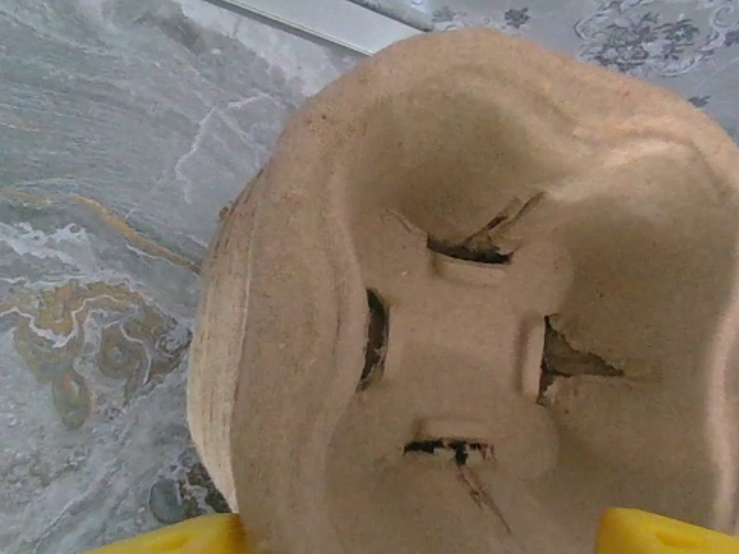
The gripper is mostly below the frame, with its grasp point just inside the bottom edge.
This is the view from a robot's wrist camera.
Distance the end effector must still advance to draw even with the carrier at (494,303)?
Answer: around 6.2 cm
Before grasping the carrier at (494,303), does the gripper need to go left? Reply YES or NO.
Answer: NO
